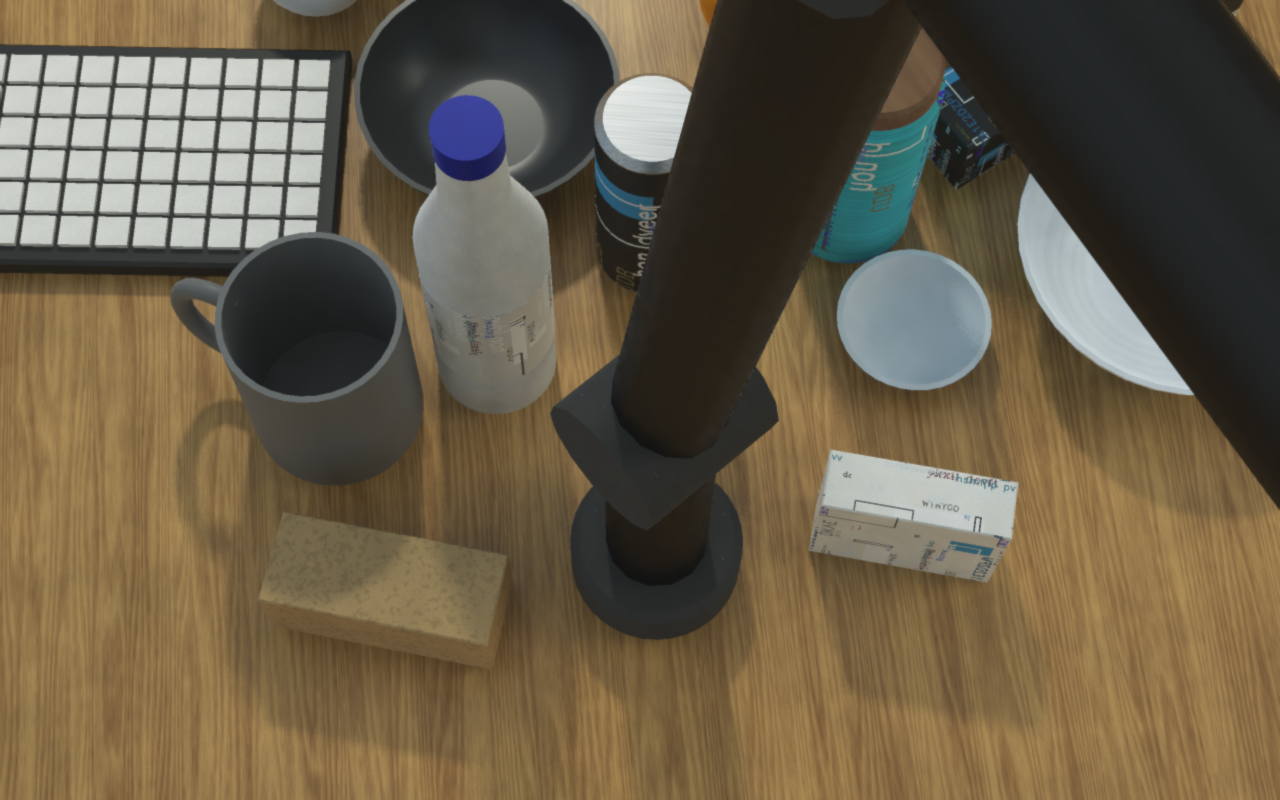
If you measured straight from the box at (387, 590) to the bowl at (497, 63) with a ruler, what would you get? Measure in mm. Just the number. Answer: 311
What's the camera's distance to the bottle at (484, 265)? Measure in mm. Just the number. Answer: 864
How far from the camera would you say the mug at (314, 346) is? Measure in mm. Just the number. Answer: 1013
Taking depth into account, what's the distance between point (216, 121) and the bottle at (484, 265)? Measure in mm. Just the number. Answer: 258
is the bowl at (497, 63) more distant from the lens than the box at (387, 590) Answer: yep
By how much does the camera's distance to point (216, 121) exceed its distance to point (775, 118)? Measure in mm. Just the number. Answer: 567
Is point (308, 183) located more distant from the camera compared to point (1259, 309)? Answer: yep
